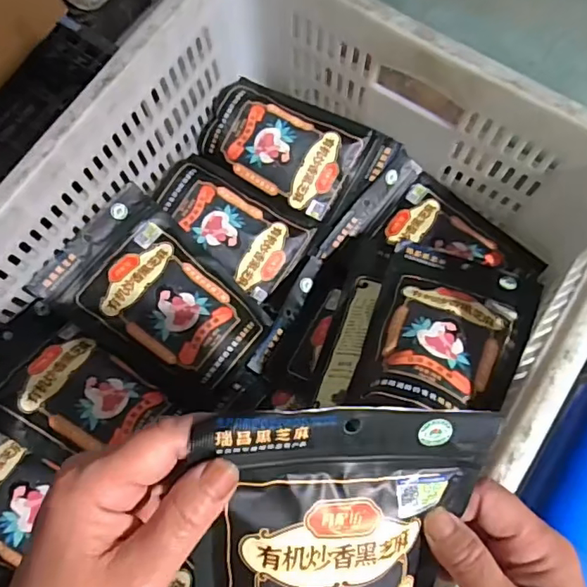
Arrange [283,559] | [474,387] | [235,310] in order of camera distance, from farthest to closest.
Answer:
[235,310] → [474,387] → [283,559]

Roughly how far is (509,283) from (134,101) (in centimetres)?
37.1

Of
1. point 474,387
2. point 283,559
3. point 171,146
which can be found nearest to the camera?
point 283,559

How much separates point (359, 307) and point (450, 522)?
0.265 m

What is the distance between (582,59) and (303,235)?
126.8cm

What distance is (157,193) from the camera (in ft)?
1.901

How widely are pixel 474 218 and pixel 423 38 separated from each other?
207 millimetres

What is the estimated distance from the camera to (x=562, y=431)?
1.148 feet

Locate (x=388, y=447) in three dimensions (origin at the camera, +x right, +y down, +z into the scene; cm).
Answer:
(4.2, 6.8, 24.0)

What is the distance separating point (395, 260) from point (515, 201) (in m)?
0.141

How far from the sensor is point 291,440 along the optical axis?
8.91 inches

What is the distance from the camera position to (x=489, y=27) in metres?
1.499

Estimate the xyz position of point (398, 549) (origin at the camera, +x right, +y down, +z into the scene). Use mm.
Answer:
(49, 119, 251)

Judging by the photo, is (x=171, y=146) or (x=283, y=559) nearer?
(x=283, y=559)

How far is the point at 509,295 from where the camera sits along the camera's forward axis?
48.6 centimetres

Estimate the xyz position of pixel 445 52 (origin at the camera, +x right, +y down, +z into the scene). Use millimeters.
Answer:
(123, -195, 439)

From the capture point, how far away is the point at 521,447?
0.351 meters

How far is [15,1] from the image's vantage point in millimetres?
1209

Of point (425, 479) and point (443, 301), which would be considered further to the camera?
point (443, 301)

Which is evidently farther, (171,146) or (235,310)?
(171,146)

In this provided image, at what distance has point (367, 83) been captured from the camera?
52.4 centimetres

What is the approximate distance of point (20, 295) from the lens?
484 millimetres

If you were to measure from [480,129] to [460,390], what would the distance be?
0.240m
